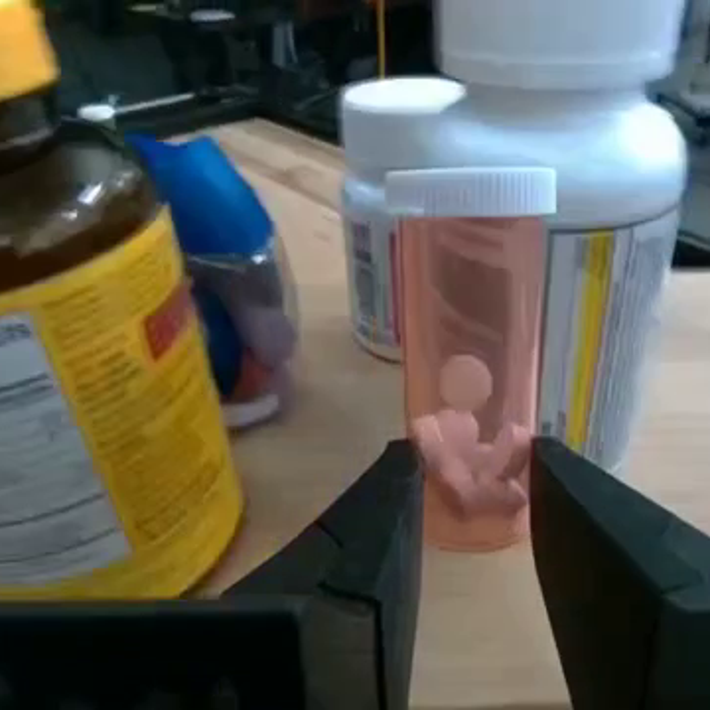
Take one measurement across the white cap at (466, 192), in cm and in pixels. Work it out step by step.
True size ~ 2.5 cm
Edge pixels: (387, 192), (555, 192)
Size in pixels = 555 - 387 = 168 px
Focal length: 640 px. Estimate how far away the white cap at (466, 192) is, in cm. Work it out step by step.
Depth = focal length * true size / size in pixels = 640 * 2.5 / 168 = 9.5 cm
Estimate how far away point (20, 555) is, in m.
0.13
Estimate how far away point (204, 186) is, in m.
0.18
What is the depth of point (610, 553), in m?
0.07
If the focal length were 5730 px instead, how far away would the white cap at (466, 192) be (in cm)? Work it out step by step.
Depth = focal length * true size / size in pixels = 5730 * 2.5 / 168 = 85.3 cm
